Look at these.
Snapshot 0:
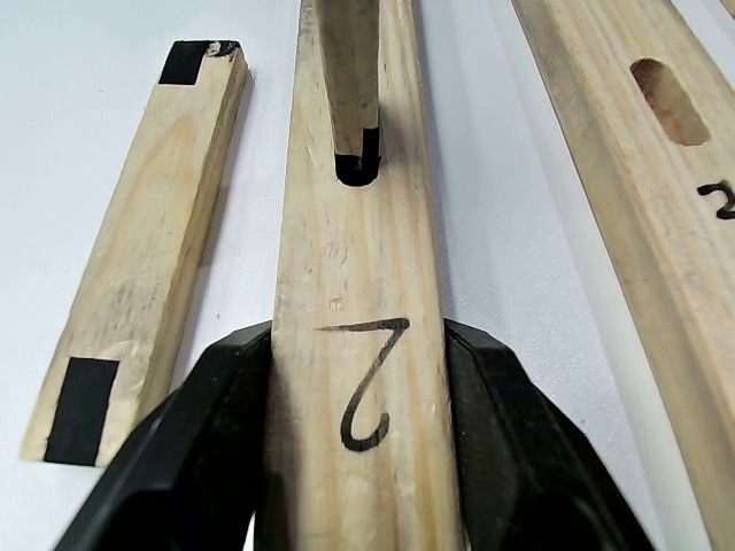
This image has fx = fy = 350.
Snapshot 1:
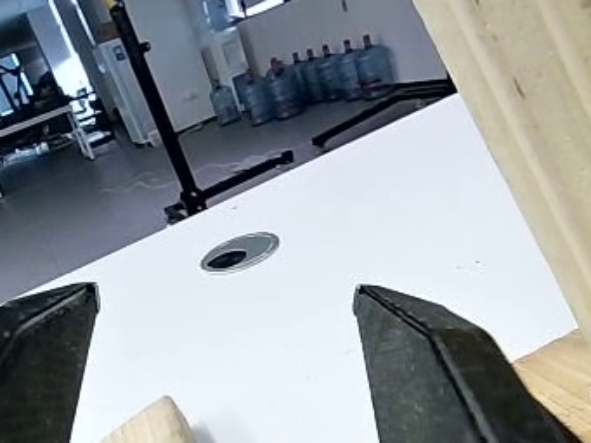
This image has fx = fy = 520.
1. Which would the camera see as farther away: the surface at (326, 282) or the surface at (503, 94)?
The surface at (326, 282)
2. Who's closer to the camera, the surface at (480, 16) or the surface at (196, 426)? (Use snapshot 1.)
The surface at (480, 16)
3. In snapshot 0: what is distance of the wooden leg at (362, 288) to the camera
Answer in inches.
About 3.3 inches
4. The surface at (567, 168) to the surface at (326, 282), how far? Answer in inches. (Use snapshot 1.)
About 8.1 inches
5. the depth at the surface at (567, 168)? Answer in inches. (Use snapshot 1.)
About 3.9 inches
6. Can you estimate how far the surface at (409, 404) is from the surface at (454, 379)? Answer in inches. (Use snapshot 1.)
About 0.5 inches
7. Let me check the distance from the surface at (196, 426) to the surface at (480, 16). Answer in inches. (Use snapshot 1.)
About 7.2 inches
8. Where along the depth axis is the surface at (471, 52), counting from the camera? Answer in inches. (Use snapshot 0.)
About 6.1 inches
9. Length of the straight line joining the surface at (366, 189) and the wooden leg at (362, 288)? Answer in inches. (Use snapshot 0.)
About 1.2 inches
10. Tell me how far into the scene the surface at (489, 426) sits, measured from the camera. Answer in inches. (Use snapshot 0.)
About 2.3 inches
